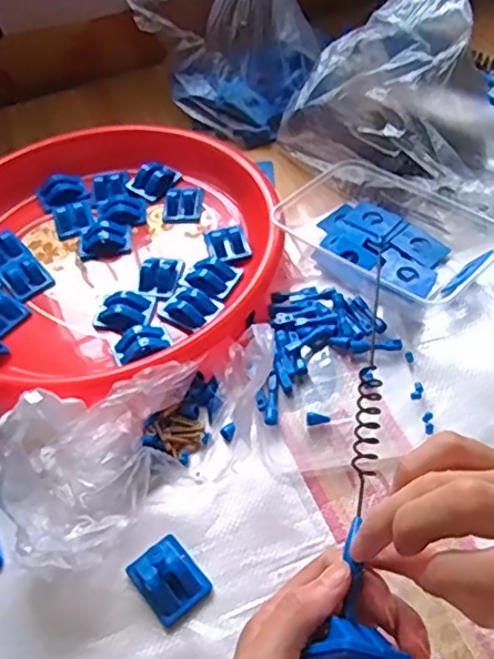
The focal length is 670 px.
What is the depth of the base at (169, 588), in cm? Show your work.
Edges: (144, 552), (191, 611)
Real size ≈ 4.4 cm
Apparent size = √((191 − 144)² + (611 − 552)²) = 75 px
Depth = focal length × real size / apparent size = 670 × 4.4 / 75 = 39.3 cm
